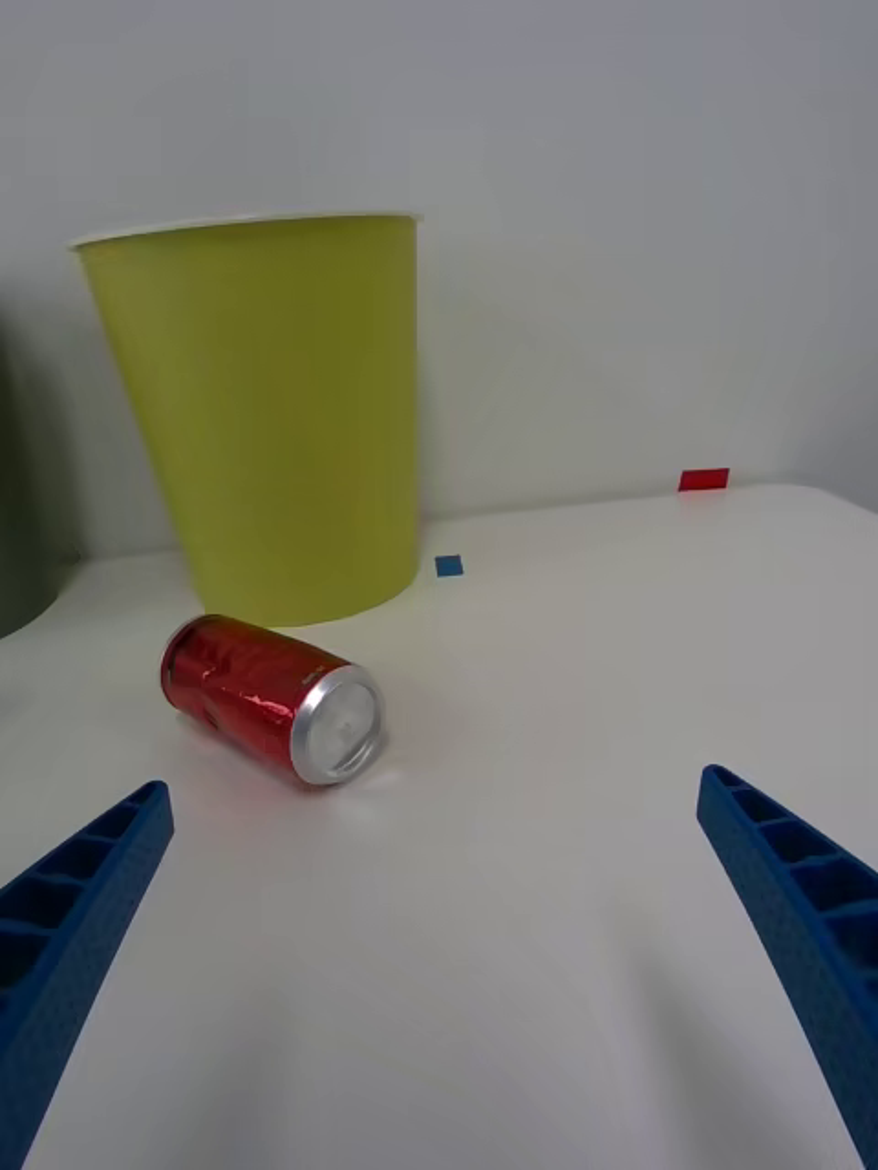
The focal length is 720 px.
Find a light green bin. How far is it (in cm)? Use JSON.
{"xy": [273, 412], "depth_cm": 38.9}
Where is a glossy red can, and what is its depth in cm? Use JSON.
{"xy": [275, 699], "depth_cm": 29.2}
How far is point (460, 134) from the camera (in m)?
0.498
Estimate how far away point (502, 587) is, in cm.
48.1
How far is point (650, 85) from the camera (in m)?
0.496
